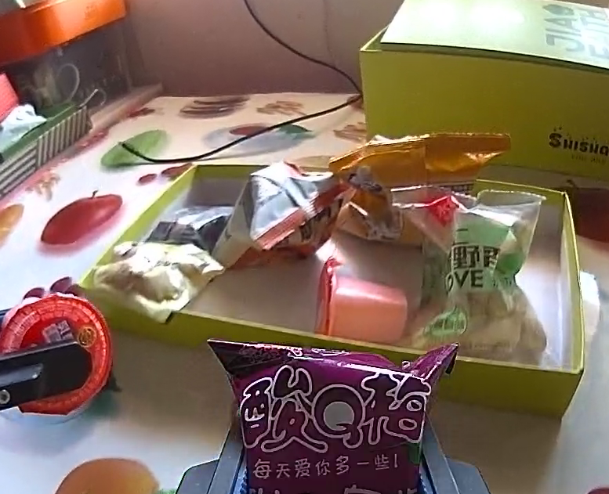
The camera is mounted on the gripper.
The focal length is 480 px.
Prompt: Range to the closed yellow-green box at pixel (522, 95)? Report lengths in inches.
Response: approximately 13.6 inches

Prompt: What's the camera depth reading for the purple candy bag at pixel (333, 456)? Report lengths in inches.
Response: approximately 3.4 inches

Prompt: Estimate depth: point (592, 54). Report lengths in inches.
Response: approximately 12.4 inches

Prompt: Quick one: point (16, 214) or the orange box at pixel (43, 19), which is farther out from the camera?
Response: the orange box at pixel (43, 19)

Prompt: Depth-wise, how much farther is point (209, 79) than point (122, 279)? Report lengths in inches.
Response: approximately 19.8 inches

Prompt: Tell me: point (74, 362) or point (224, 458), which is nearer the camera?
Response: point (224, 458)

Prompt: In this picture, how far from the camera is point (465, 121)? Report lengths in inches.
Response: approximately 14.9 inches

